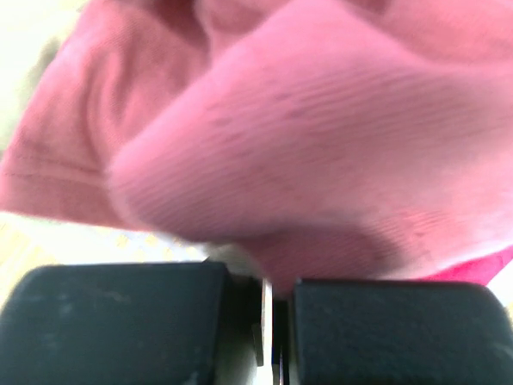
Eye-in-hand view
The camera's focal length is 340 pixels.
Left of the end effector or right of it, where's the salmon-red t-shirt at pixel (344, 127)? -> Right.
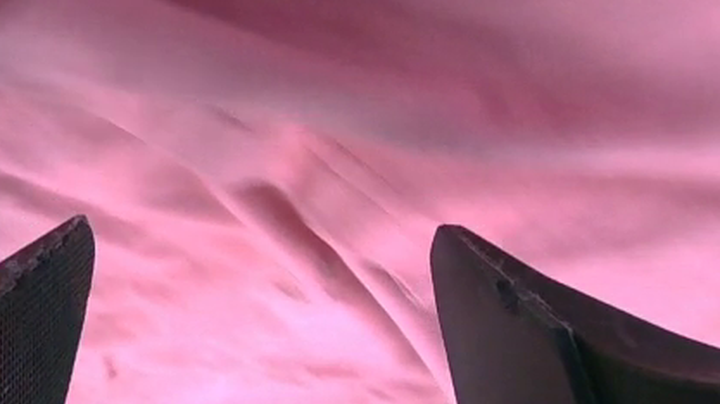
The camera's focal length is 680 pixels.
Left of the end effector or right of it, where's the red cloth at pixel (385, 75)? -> Right.
